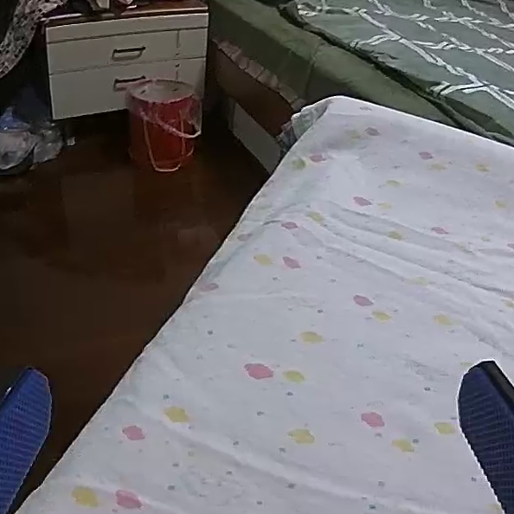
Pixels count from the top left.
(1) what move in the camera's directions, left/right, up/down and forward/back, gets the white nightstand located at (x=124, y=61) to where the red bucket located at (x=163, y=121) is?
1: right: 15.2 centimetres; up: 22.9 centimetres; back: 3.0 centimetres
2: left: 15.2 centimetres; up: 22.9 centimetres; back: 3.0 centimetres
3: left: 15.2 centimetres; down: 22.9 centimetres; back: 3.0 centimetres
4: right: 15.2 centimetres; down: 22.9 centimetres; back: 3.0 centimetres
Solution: 4
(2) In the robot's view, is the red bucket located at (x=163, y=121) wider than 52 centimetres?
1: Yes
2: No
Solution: 2
